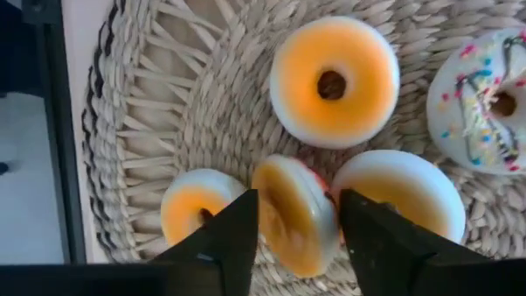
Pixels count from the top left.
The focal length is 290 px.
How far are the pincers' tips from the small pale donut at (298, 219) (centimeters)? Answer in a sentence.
Measured at the fingertips, my distance to the small pale donut at (298, 219) is 0.8 cm.

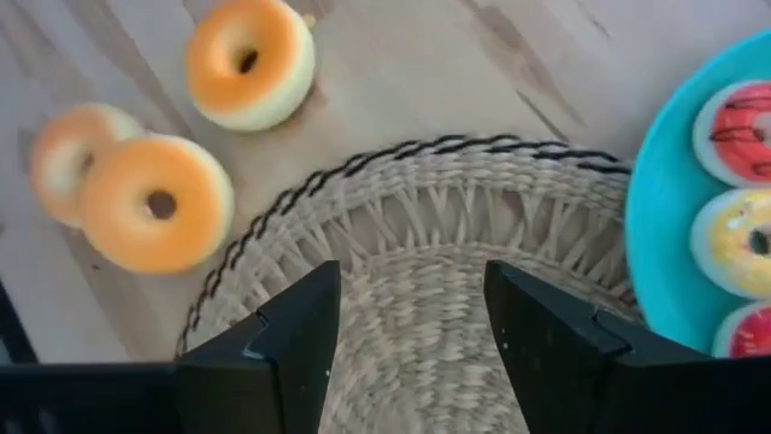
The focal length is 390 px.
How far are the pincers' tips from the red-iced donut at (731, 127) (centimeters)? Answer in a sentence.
Measured at the fingertips, my distance to the red-iced donut at (731, 127) is 16.9 cm.

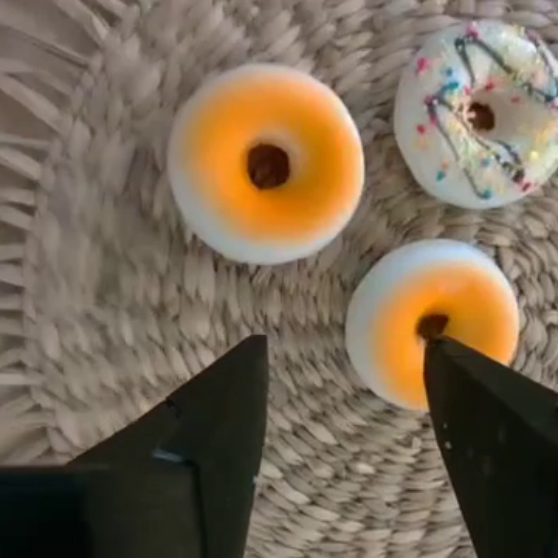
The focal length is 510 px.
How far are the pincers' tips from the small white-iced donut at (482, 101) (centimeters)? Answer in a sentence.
Measured at the fingertips, my distance to the small white-iced donut at (482, 101) is 7.7 cm.

